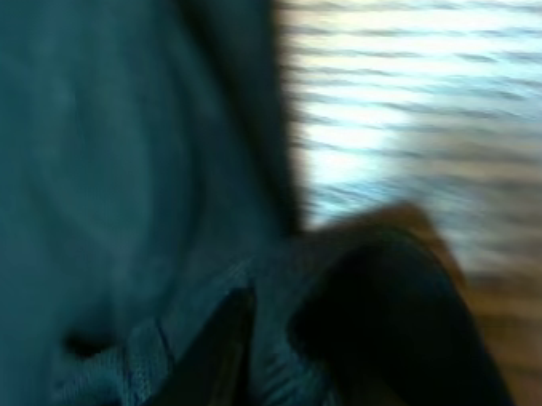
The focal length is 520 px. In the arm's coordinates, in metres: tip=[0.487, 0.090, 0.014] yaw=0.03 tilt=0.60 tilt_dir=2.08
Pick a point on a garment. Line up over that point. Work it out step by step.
Garment: pixel (32, 200)
Going straight down, the gripper lands at: (304, 292)
Error right in the picture ≈ -0.077 m
Error up in the picture ≈ 0.019 m
Picture right, in the arm's axes = (cos(yaw), sin(yaw)) = (cos(0.03), sin(0.03)) = (1.000, 0.030)
Picture up, in the arm's axes = (-sin(yaw), cos(yaw)) = (-0.030, 1.000)
Move = error right · picture right + error up · picture up = -0.077 · (1.000, 0.030) + 0.019 · (-0.030, 1.000) = (-0.078, 0.017) m
Target = tip + move = (0.487, 0.090) + (-0.078, 0.017) = (0.409, 0.107) m
Distance to move = √((-0.078)² + 0.017²) = 0.080 m
Lined up already (within 0.02 m)? 0.080 ≥ 0.02, so no
